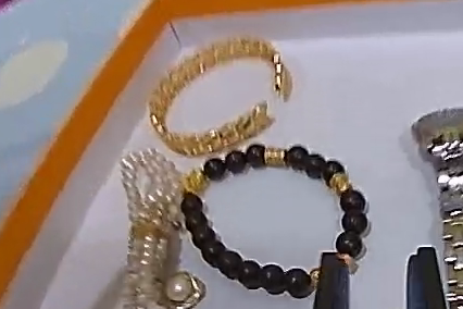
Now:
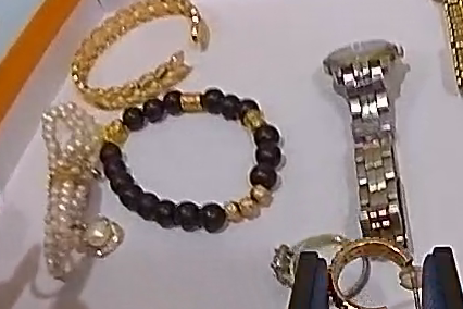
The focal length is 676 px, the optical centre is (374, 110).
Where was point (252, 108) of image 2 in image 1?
[338, 170]
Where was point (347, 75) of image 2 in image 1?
[436, 147]
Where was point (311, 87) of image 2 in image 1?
[398, 152]
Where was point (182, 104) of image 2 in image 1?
[265, 159]
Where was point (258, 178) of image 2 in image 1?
[344, 247]
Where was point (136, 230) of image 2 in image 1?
[219, 287]
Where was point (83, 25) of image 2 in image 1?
[161, 63]
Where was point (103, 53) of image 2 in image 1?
[181, 93]
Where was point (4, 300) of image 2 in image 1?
out of view
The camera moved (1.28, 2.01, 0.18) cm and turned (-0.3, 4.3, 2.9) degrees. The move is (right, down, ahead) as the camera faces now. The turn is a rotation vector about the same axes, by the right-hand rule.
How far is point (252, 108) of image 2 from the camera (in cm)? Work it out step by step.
Same point in image 1: (338, 170)
Lens distortion: small
With the camera's turn undone = (338, 170) rotated by (0.3, -4.3, -2.9) degrees = (290, 170)
Shift in y = 170 - 108 = 62 px
Pixels from centre = 170 - 110 = 60 px
Depth = (focal length * move down - pixels from centre * move ahead) / shift = (676 * 2.01 - 60 * 0.18) / 62 = (1358.76 - 10.8) / 62 = 1347.96 / 62 = 21.7 cm
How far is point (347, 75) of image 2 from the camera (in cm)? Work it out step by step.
Same point in image 1: (436, 147)
Lens distortion: small
With the camera's turn undone = (436, 147) rotated by (0.3, -4.3, -2.9) degrees = (387, 141)
Shift in y = 141 - 75 = 66 px
Pixels from centre = 141 - 110 = 31 px
Depth = (focal length * move down - pixels from centre * move ahead) / shift = (676 * 2.01 - 31 * 0.18) / 66 = (1358.76 - 5.58) / 66 = 1353.18 / 66 = 20.5 cm
